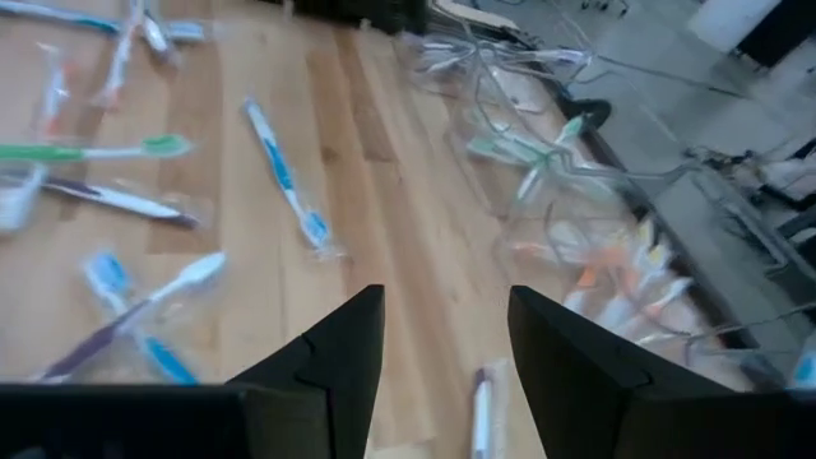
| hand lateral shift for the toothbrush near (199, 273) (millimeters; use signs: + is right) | -145 |
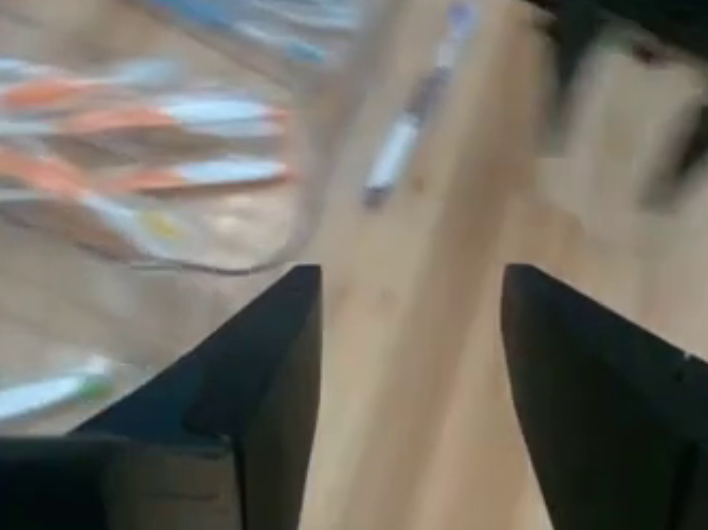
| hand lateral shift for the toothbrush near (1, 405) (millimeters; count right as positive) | -161 |
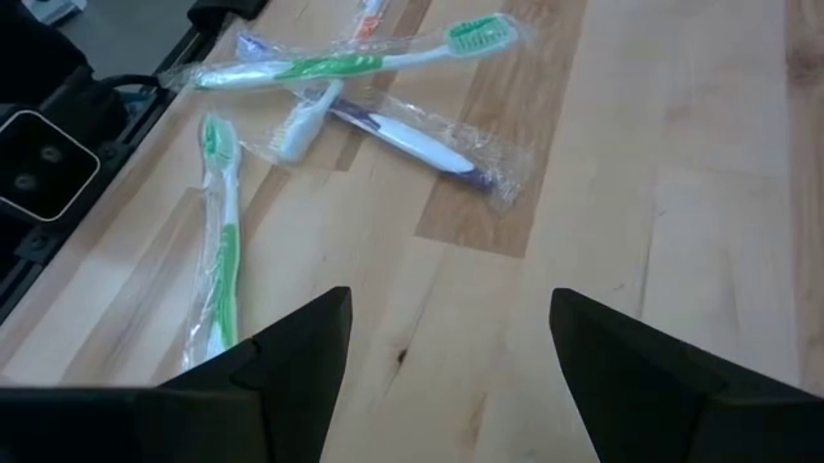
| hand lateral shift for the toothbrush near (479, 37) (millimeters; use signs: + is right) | +19 |
